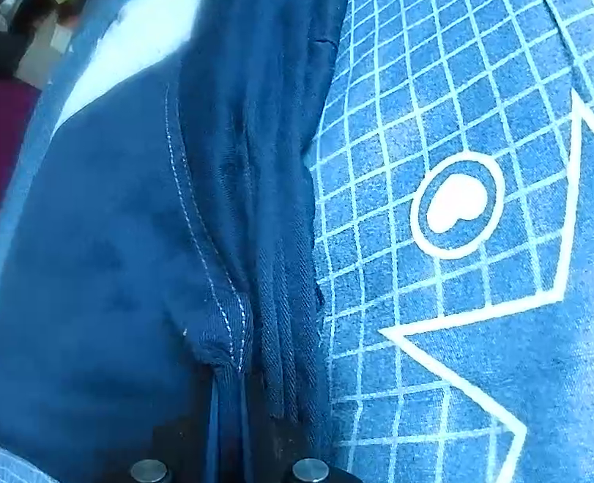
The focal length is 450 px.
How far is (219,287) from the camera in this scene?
125 millimetres

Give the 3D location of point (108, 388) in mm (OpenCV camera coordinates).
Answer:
(-64, 50, 140)

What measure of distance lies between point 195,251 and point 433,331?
7.5 cm

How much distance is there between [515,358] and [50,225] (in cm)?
22.2

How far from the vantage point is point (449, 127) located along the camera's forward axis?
0.370 feet

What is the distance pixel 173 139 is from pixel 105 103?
0.101 m

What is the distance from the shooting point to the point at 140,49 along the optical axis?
237 millimetres

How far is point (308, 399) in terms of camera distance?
0.110 metres

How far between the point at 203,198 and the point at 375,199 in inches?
2.14

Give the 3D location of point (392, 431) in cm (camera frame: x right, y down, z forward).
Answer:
(2.3, 4.3, 9.6)

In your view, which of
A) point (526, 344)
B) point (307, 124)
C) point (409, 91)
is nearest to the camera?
point (526, 344)

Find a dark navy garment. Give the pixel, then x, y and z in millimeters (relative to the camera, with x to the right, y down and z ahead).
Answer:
[102, 278], at (-75, 14, 163)

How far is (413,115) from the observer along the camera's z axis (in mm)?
122

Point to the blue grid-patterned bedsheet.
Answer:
(562, 292)

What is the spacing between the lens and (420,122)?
0.391 feet

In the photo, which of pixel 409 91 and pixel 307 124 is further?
pixel 307 124

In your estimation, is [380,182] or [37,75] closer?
[380,182]

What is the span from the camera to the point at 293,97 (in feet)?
0.489

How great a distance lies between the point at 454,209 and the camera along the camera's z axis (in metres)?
0.106
